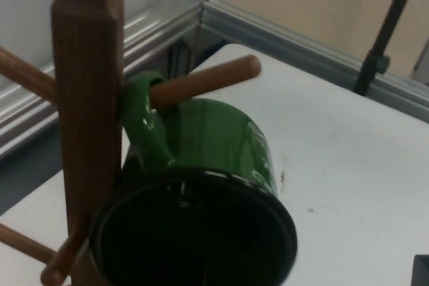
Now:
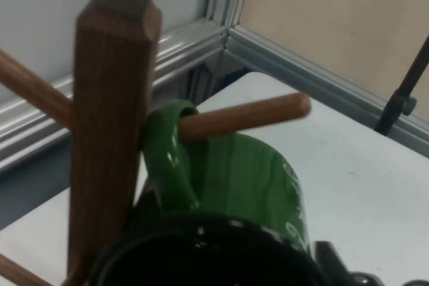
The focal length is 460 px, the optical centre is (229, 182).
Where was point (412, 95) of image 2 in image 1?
[385, 53]
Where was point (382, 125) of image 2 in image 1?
[359, 85]
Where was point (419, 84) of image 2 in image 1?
[391, 42]
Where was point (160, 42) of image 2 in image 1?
[136, 21]
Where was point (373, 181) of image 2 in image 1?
[353, 139]
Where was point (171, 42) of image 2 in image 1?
[147, 21]
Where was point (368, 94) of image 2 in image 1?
[344, 56]
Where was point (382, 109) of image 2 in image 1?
[358, 70]
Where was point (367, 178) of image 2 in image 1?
[347, 137]
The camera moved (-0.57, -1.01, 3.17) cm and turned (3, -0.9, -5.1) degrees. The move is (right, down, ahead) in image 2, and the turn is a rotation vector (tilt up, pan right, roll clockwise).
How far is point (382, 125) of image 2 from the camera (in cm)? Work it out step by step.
In image 1: (359, 85)
Lens distortion: small
Corrected for the turn = (359, 85) rotated by (-3, 0.9, 5.1) degrees = (373, 122)
Parallax in x = 373 - 382 = -9 px, too small to triangulate
Estimated depth ~ 83.0 cm
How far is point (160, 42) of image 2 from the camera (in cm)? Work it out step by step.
In image 1: (136, 21)
Lens distortion: small
Corrected for the turn = (136, 21) rotated by (-3, 0.9, 5.1) degrees = (158, 41)
Parallax in x = 158 - 160 = -2 px, too small to triangulate
Estimated depth ~ 88.3 cm
